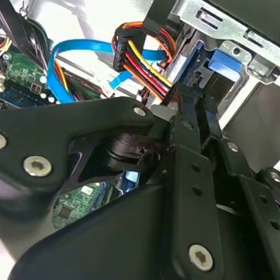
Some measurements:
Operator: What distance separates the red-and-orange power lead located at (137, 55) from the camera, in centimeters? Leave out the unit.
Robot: 16.9
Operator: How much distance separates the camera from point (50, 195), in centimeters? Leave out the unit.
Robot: 7.3
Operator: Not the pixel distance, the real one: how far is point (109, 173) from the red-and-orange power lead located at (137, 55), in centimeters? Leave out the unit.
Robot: 7.9
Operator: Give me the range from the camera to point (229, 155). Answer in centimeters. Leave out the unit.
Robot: 12.0
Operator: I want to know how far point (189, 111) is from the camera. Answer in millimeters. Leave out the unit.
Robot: 132
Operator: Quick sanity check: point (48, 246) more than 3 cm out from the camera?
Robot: Yes
